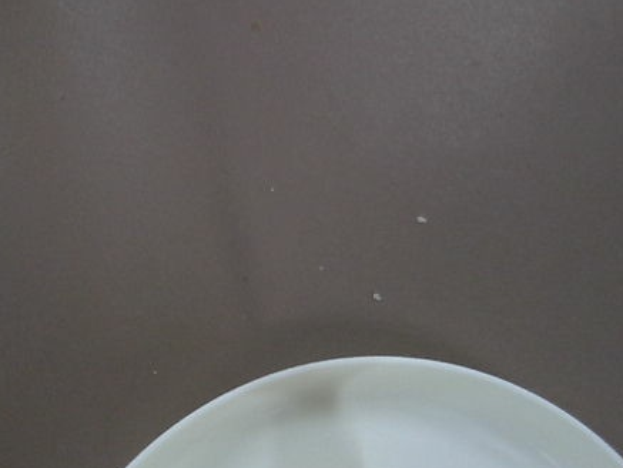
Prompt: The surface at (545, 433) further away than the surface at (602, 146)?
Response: no

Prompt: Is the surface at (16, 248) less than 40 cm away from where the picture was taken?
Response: yes

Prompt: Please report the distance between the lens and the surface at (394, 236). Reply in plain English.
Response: Depth: 20.4 cm.

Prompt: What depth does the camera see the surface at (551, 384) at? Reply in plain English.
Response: 20.1 cm from the camera.

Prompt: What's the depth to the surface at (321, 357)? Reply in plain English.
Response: 19.5 cm.

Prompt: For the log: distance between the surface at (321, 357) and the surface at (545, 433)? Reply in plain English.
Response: It's about 6.6 cm.

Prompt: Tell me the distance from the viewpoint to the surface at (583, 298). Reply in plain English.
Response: The surface at (583, 298) sits about 20.7 cm away.

